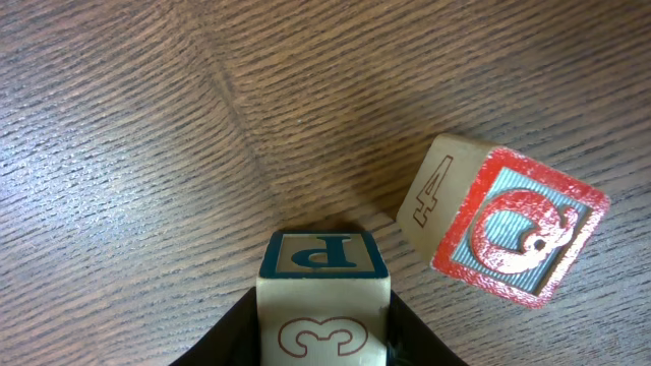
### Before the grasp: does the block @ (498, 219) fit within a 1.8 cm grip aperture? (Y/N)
N

